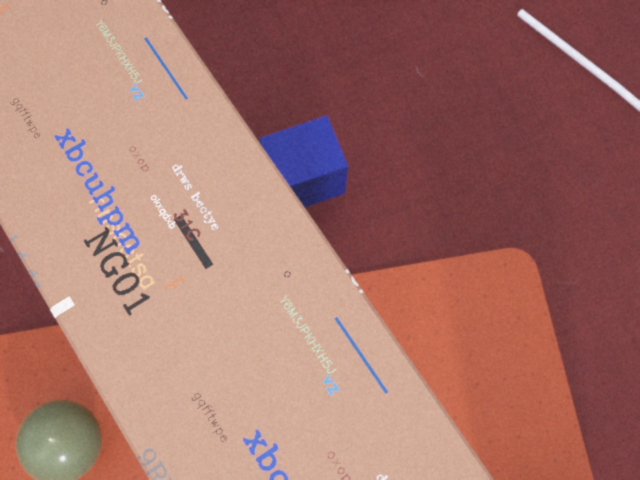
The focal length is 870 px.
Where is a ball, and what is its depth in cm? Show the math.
Pixel: (58, 441)
Edge pixels: (16, 439), (101, 439)
Apparent span = 101 − 16 = 85 px
Physical span ≈ 3.8 cm
Depth = focal length × physical span ÷ apparent span = 870 × 3.8 ÷ 85 = 38.9 cm
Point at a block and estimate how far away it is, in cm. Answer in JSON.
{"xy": [309, 160], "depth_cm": 44.4}
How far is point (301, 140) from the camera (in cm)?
44.7
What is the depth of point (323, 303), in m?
0.180
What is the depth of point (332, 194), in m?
0.474
